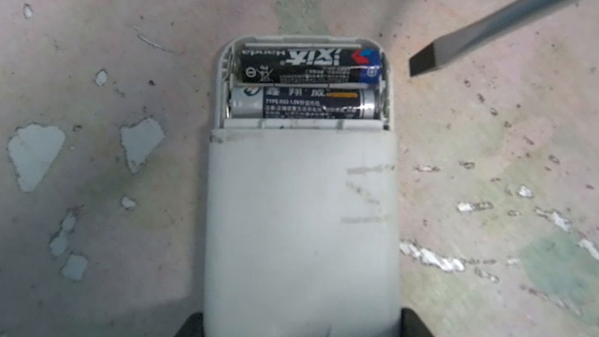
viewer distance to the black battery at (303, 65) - 0.095 m.
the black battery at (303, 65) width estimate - 0.011 m.
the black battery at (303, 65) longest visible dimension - 0.042 m.
